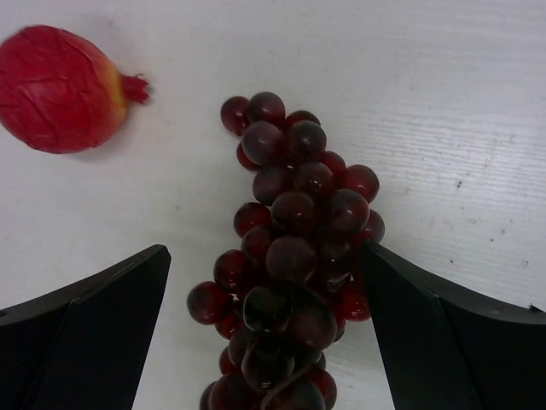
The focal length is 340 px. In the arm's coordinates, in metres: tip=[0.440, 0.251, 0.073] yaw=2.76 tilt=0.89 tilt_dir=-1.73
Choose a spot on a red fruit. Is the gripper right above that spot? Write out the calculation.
Red fruit: at (65, 97)
Going straight down, the gripper lands at: (263, 251)
Gap right in the picture: about -0.100 m
Gap up in the picture: about 0.075 m
Picture right, in the arm's axes = (cos(yaw), sin(yaw)) = (cos(2.76), sin(2.76)) = (-0.928, 0.372)
Picture up, in the arm's axes = (-sin(yaw), cos(yaw)) = (-0.372, -0.928)
Move = gap right * picture right + gap up * picture up = -0.100 * (-0.928, 0.372) + 0.075 * (-0.372, -0.928) = (0.065, -0.107) m
New position = tip + move = (0.440, 0.251) + (0.065, -0.107) = (0.505, 0.144) m
Length of the move = sqrt(0.065^2 + (-0.107)^2) = 0.125 m
Lined up (within 0.02 m)? 0.125 >= 0.02, so no
